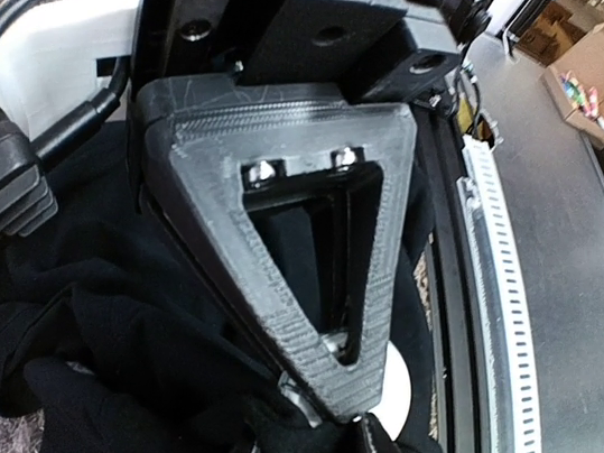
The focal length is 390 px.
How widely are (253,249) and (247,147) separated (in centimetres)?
2.0

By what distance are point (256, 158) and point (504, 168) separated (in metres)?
0.447

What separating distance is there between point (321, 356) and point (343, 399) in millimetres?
13

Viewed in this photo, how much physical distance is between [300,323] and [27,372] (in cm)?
18.4

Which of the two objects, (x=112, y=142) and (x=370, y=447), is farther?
(x=112, y=142)

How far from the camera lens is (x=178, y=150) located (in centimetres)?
6.7

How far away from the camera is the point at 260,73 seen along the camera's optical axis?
74 millimetres

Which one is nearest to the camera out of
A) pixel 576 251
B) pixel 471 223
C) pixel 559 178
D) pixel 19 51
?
pixel 19 51

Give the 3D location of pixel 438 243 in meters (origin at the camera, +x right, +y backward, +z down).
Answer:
(0.127, -0.343, 0.016)

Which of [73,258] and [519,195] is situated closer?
[73,258]

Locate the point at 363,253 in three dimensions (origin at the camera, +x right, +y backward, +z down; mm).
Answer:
(15, -94, 7)

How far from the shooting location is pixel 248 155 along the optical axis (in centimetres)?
7.3

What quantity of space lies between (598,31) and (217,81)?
0.768 metres

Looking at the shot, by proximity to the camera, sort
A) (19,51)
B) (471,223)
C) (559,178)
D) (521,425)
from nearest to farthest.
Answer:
1. (19,51)
2. (521,425)
3. (471,223)
4. (559,178)

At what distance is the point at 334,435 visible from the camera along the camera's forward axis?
0.084 m

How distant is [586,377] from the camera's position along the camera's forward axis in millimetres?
329

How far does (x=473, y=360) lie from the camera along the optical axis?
0.300m

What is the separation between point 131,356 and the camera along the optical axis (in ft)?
0.498

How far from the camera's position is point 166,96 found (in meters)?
0.067

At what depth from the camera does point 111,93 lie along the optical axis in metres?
0.082

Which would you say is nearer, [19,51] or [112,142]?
[19,51]

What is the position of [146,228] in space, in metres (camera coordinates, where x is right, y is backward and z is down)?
(-0.113, -0.264, 0.001)

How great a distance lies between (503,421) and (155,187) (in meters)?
0.341
